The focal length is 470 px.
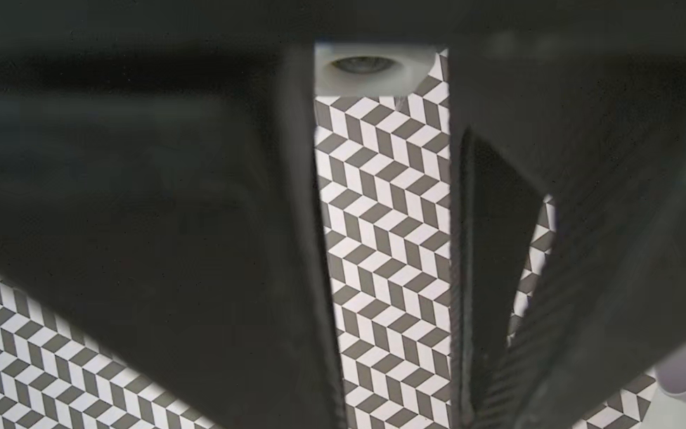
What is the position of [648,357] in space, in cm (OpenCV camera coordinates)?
(3.4, 1.5, 4.8)

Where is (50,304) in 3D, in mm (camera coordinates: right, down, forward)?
(-25, 8, 42)

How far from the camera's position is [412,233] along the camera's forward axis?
1.822 feet

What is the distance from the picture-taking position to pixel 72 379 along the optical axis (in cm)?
61.1

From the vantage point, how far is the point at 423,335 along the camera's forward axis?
1.766ft

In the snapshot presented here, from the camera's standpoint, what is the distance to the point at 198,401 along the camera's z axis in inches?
2.01

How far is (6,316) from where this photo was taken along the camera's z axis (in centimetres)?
63.7

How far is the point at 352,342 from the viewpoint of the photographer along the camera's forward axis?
54.9 centimetres

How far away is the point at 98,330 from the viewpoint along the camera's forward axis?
4.4 centimetres

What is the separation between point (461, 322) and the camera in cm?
8.5

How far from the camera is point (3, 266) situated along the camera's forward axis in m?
0.039
